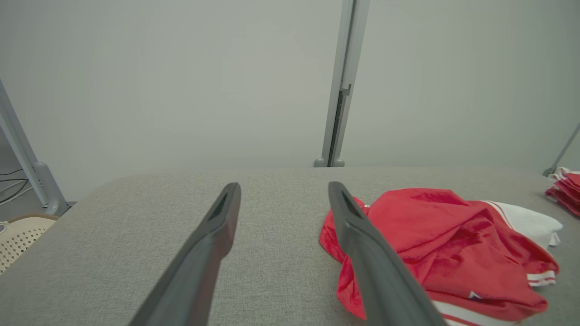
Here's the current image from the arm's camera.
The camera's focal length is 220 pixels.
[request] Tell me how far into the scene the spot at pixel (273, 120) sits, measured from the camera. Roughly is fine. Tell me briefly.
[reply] Estimated at 74 cm.
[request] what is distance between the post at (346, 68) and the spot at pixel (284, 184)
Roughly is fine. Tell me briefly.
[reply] My estimate is 48 cm.
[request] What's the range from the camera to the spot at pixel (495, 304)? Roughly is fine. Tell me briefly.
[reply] Around 18 cm.
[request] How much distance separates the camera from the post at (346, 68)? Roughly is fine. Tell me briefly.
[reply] 69 cm from the camera.
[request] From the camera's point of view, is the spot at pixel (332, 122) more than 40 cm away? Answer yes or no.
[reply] yes
